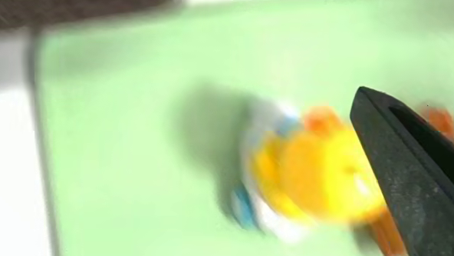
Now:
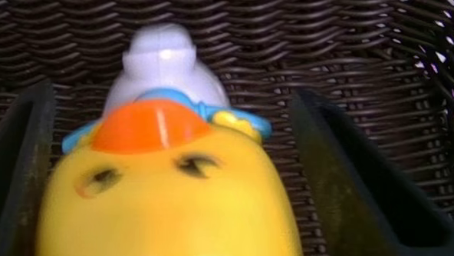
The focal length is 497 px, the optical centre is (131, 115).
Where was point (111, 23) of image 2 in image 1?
out of view
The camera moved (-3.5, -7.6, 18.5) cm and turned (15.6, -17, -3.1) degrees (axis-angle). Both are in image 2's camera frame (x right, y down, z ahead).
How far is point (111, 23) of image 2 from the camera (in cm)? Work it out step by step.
Same point in image 1: out of view, so can't triangulate
Estimated depth ≈ 19.3 cm
